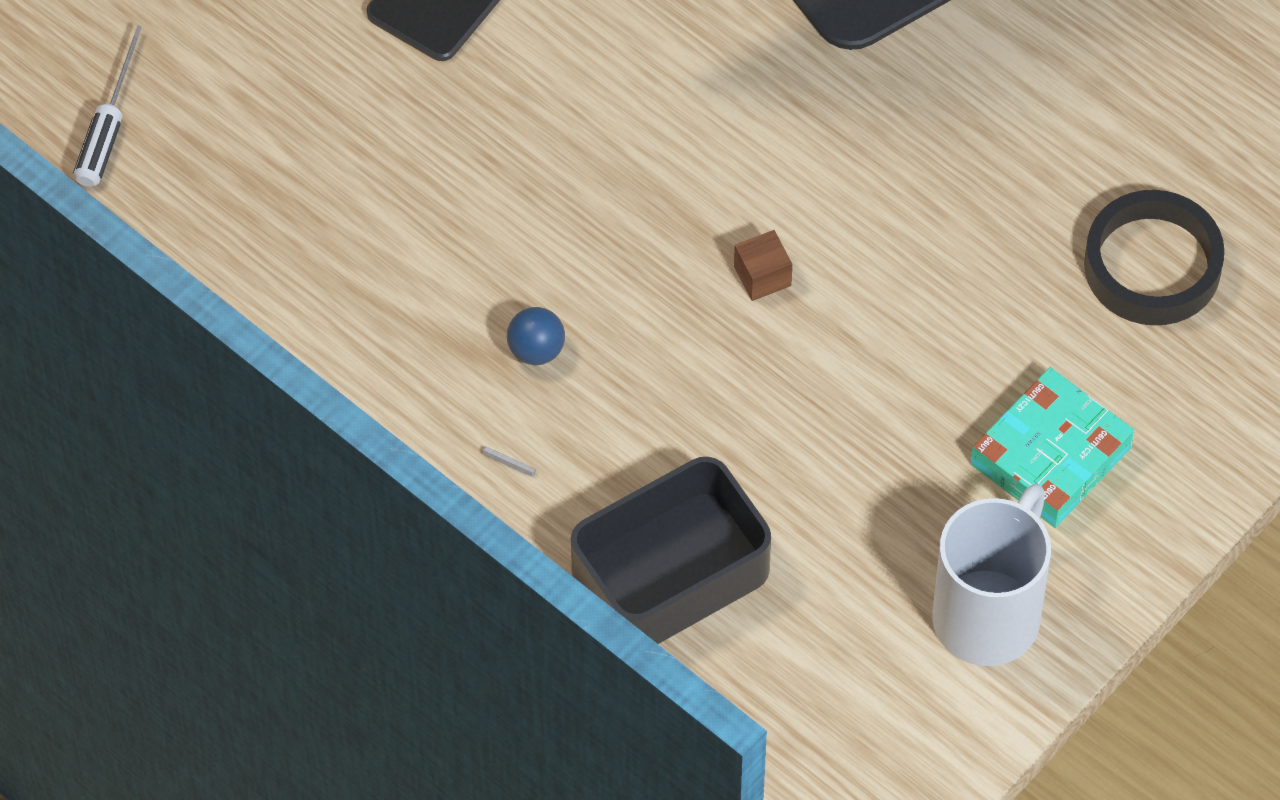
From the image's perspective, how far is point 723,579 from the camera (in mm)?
3264

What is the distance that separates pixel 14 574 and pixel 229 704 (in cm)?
23.2

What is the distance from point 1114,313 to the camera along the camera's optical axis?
3.409m

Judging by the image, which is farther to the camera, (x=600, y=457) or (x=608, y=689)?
(x=600, y=457)

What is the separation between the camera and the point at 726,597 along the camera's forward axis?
10.796 feet

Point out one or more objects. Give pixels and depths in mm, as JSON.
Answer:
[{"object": "mug", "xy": [992, 579], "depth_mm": 3306}, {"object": "box", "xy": [1053, 445], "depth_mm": 3329}]

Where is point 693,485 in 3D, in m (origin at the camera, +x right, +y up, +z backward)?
(0.036, -0.057, -3.323)

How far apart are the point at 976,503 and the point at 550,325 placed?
333mm

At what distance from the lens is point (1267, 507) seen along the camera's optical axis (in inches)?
131.37

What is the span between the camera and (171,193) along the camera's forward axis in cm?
345.7

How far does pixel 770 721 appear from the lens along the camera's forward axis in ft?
10.699

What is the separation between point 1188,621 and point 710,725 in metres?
1.358

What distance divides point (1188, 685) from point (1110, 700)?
0.209 ft

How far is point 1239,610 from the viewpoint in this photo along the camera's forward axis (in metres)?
3.969

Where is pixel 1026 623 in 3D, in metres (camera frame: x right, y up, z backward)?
(0.252, -0.146, -3.242)

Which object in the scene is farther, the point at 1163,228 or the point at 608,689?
the point at 1163,228

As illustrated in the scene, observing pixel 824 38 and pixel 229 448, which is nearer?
pixel 229 448

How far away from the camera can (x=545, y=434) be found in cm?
336.5
